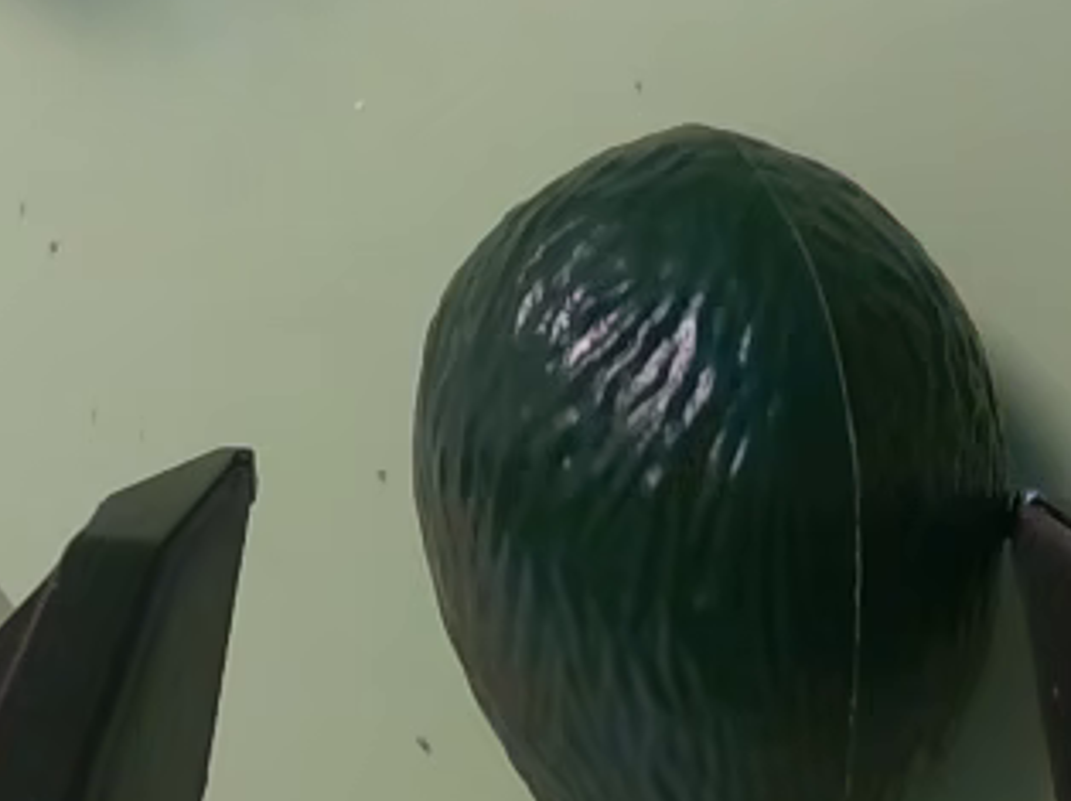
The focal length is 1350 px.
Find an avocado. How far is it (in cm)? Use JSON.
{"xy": [717, 564], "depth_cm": 11.6}
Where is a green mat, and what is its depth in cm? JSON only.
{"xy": [247, 308], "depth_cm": 21.8}
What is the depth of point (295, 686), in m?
0.22
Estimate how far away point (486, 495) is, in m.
0.13
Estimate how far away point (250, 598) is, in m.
0.22
